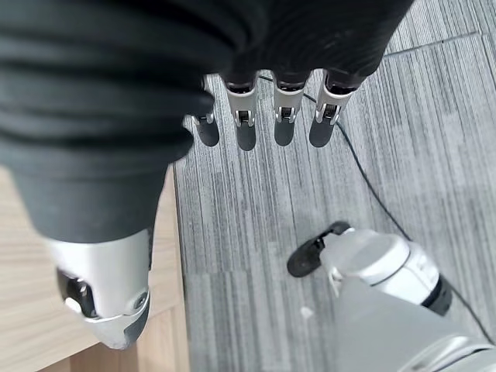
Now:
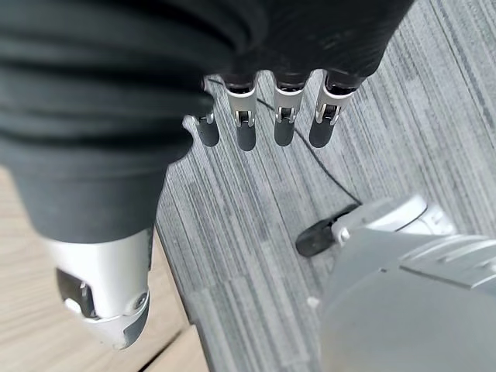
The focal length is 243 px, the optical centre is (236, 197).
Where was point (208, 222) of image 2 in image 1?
[223, 212]
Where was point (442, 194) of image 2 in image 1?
[461, 232]
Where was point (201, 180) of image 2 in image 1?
[227, 171]
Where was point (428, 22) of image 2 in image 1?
[475, 64]
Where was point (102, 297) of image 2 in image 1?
on the gripper
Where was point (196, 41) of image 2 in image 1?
on the gripper
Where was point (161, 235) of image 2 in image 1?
[179, 215]
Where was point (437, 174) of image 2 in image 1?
[460, 212]
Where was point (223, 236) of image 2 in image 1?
[235, 228]
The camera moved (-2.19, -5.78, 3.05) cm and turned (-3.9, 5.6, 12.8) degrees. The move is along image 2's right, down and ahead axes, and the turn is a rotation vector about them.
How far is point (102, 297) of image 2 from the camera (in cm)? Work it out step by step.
Same point in image 1: it moves with the camera, so can't triangulate
Depth by eye ≈ 7.2 cm
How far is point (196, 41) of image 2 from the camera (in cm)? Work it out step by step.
Same point in image 1: it moves with the camera, so can't triangulate
Depth by eye ≈ 5.3 cm
